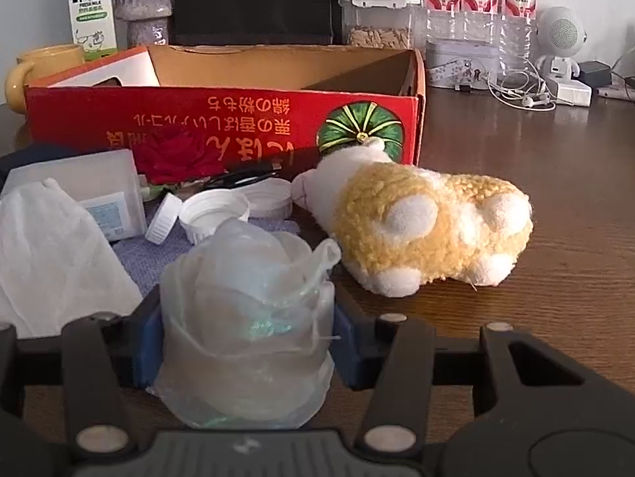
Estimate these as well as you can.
the plush toy physical width - 6.1 cm
distance from camera to the open red box - 34.3 cm
